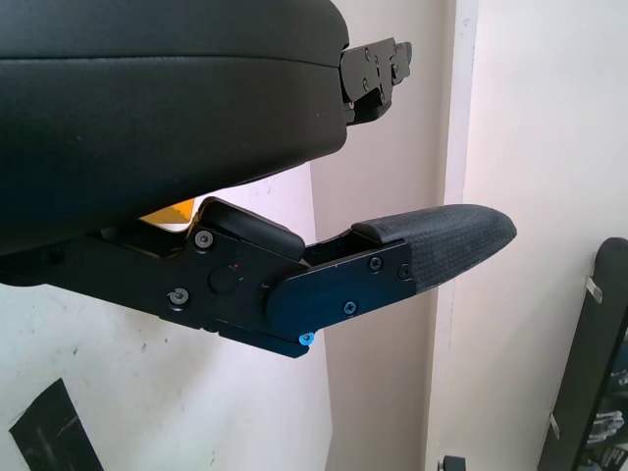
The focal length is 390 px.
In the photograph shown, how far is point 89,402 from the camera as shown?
222 mm

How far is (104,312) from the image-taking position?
23.2 cm

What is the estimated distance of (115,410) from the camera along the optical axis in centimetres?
24.0

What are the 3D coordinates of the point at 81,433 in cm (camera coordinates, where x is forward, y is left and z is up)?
(21.8, 13.2, -11.5)

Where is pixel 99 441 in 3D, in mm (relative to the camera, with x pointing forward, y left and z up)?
(229, 128, -125)

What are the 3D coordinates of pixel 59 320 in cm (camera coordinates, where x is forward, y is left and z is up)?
(20.5, 13.6, -4.7)

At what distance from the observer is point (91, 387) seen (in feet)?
0.734

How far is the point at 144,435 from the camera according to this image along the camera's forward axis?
26.3cm

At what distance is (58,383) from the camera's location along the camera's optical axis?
0.205 metres

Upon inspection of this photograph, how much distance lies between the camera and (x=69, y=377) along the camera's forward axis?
0.689 feet

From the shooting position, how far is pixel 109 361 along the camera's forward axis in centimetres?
23.6

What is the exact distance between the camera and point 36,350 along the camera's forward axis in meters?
0.194
